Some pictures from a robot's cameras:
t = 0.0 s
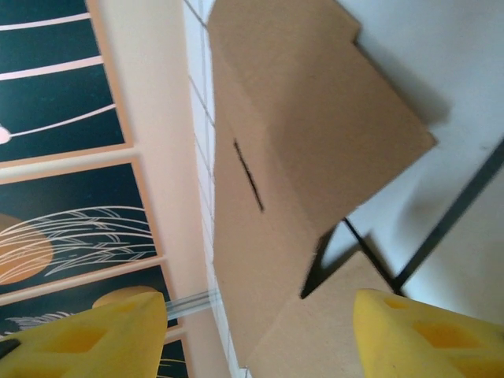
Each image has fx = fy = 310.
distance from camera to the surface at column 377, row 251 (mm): 122
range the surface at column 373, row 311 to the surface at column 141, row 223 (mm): 662
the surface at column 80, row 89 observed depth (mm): 447
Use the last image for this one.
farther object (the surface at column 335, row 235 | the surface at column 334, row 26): surface at column 335, row 235
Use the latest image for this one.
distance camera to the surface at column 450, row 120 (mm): 81
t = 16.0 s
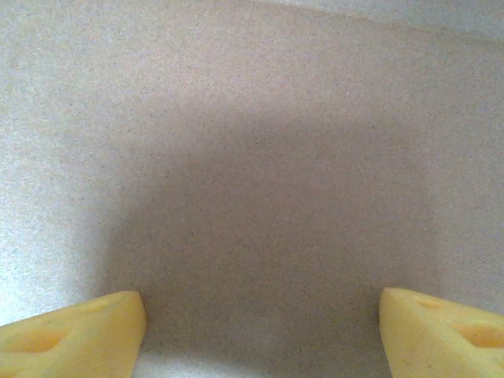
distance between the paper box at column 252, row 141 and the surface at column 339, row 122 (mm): 28
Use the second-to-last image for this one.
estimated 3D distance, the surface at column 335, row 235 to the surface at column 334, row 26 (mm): 89
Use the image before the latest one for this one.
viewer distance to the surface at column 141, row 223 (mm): 680
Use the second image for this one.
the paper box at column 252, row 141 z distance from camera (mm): 97
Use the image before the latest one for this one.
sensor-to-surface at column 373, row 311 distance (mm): 78
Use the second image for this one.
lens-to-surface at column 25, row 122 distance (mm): 97
